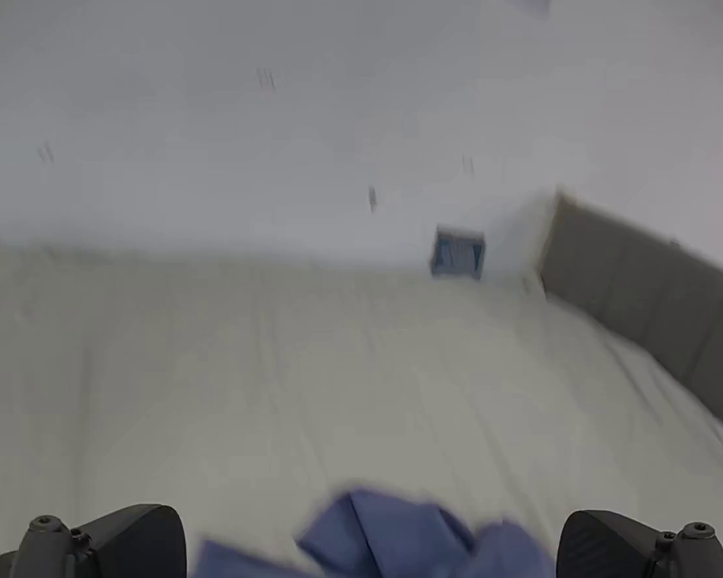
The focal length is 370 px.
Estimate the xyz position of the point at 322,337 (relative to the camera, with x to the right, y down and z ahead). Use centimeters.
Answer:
(-7.2, 8.8, 67.0)

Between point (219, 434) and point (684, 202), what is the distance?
198.4 centimetres

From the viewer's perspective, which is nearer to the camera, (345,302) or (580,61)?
(345,302)

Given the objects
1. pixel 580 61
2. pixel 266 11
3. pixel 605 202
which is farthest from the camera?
pixel 605 202

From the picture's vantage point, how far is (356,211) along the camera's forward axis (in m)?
1.077

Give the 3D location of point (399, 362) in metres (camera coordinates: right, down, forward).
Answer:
(0.065, 0.126, 0.629)

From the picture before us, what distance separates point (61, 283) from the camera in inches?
27.24

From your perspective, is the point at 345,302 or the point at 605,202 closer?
the point at 345,302

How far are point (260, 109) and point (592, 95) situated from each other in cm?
109.4

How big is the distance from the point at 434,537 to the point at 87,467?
1.245ft

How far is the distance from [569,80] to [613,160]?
358mm

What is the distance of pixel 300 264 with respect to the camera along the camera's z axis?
1.099 meters

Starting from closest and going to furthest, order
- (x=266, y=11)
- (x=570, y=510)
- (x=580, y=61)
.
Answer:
(x=570, y=510), (x=266, y=11), (x=580, y=61)

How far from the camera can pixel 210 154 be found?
3.064ft

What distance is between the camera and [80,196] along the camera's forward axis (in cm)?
88.1

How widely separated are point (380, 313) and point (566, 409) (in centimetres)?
42.9

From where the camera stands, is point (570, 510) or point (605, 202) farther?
point (605, 202)

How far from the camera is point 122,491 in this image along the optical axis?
0.294m

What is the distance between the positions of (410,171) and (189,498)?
38.77 inches

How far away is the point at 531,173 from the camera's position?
1.128 metres

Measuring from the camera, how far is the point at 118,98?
0.813 m

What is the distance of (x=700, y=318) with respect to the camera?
57.3 centimetres

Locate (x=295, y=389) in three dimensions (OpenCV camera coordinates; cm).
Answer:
(-9.5, 14.3, 51.6)
